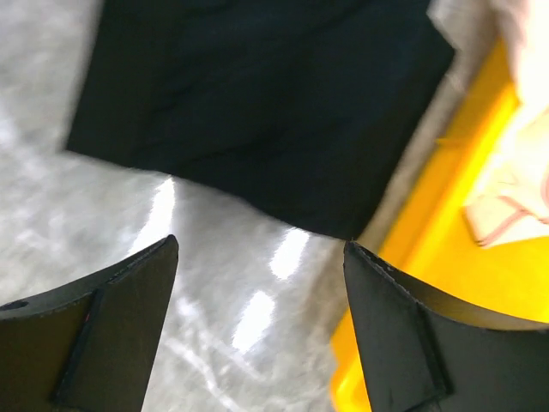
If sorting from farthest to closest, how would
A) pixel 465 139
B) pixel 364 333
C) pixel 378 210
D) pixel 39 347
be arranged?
pixel 378 210
pixel 465 139
pixel 364 333
pixel 39 347

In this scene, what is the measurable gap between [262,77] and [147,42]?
73 mm

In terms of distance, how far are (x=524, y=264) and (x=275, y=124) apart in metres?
0.23

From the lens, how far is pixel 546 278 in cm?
27.5

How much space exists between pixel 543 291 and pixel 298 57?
27.4 cm

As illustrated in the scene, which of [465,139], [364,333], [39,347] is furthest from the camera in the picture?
[465,139]

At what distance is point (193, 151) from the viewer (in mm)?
217

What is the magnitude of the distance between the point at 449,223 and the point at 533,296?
157mm

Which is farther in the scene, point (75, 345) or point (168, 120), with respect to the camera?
point (168, 120)

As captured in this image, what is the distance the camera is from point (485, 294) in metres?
0.27

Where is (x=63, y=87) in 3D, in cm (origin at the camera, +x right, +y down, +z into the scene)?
(-13.2, -7.6, 20.9)

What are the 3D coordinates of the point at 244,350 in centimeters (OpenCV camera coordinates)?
(-2.2, 10.6, 25.0)

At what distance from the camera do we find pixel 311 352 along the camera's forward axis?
0.26m

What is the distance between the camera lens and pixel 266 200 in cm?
23.0

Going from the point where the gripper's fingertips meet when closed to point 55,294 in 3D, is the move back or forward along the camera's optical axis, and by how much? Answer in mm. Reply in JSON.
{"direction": "back", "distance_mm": 65}

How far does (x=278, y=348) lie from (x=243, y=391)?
0.04 metres

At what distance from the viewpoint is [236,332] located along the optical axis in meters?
0.25

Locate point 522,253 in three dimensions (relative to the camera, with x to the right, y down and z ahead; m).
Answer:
(0.202, 0.037, 0.269)

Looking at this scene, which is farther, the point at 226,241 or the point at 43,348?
the point at 226,241

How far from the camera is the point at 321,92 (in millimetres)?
225

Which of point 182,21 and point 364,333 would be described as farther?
point 182,21

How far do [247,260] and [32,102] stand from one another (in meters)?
0.17

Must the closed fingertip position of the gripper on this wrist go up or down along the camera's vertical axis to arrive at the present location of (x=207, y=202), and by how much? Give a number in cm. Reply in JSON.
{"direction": "up", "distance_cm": 2.1}

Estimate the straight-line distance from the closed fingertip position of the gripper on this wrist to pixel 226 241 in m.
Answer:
0.09

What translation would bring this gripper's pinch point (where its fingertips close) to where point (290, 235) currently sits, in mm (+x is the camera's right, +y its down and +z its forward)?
(18, 2, 94)

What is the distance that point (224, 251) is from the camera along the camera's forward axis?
0.24 m

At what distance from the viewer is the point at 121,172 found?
0.724ft
